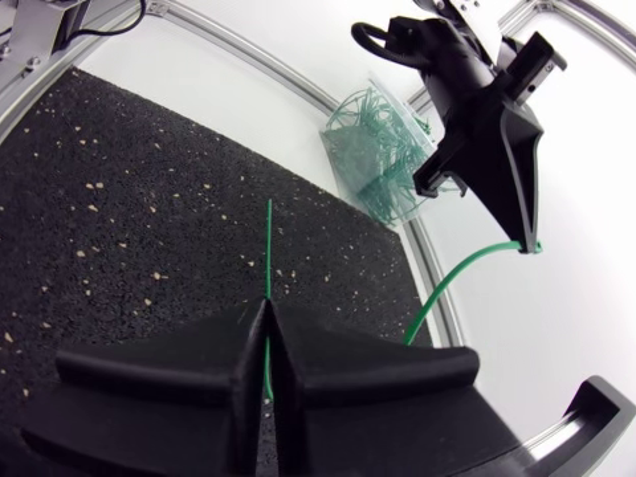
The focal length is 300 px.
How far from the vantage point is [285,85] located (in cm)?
62.9

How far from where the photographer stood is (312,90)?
26.38 inches

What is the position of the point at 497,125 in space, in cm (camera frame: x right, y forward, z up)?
(10.5, 14.1, 6.1)

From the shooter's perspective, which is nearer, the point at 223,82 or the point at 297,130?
the point at 223,82

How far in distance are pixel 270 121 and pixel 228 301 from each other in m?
0.348

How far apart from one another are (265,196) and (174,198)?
0.377 feet

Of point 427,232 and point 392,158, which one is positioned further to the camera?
point 427,232

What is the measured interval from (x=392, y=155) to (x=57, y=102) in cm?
43.0

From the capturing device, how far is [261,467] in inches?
6.50

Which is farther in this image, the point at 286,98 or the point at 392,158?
the point at 286,98

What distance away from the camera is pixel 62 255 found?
0.457 ft

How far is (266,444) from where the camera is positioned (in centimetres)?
17.8

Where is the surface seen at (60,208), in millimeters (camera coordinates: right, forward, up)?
(-174, 149, 18)

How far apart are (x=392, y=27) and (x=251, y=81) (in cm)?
38.0

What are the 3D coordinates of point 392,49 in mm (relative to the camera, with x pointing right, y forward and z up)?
(72, 221, 162)

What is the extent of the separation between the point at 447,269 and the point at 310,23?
0.618 m

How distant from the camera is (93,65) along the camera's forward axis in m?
0.237

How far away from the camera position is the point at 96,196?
176 millimetres

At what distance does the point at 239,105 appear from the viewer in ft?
1.396

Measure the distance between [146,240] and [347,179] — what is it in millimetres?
366

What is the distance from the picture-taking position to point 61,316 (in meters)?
0.123

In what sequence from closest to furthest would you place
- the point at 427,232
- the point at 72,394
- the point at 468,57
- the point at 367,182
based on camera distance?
the point at 72,394 < the point at 468,57 < the point at 367,182 < the point at 427,232

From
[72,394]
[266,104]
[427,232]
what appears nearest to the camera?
[72,394]
